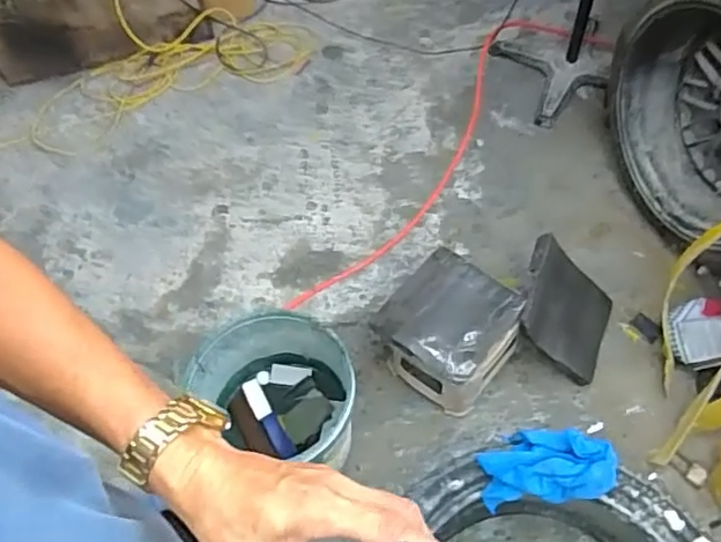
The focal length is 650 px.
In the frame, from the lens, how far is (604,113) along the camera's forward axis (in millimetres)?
1807

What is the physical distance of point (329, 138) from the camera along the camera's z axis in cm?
189.2

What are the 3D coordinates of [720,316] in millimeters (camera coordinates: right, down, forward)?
(795, 100, 1378)

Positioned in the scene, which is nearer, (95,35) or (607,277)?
(607,277)

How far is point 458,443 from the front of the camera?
1417 millimetres

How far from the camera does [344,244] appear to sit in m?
1.709

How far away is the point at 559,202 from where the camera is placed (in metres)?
1.738

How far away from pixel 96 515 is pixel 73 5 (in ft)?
6.222

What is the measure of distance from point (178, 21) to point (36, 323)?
184.8 centimetres

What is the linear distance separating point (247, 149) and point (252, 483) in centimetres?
161.1

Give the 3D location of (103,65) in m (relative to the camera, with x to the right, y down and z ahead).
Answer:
(-0.775, -0.624, 2.020)

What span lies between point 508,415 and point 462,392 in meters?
0.138

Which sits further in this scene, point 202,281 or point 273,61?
point 273,61

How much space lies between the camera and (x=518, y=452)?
3.700ft

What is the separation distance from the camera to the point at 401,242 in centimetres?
168.4

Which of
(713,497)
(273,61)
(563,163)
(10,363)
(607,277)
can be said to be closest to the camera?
(10,363)

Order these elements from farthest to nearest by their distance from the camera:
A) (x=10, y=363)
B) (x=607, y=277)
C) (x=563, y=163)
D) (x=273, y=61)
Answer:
(x=273, y=61)
(x=563, y=163)
(x=607, y=277)
(x=10, y=363)

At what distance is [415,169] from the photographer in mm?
1807

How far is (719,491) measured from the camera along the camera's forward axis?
1.281 metres

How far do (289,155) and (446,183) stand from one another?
1.497 ft

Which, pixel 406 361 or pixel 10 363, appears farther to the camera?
pixel 406 361

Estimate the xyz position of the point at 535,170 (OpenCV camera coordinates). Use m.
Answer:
(0.492, -0.282, 1.782)

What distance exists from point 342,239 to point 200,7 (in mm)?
936
